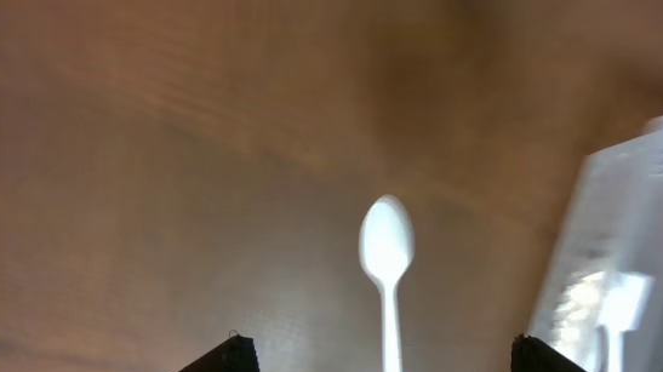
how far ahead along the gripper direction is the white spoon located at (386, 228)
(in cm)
19.5 centimeters forward.
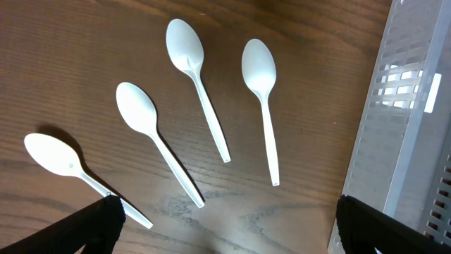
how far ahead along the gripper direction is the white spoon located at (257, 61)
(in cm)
18.8 centimeters forward.
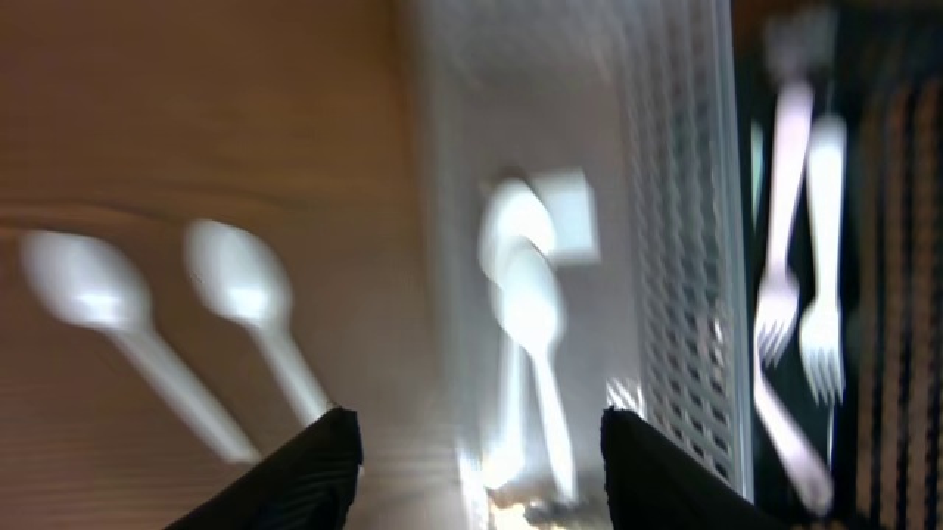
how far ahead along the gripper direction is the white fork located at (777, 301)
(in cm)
18.0 centimeters forward.
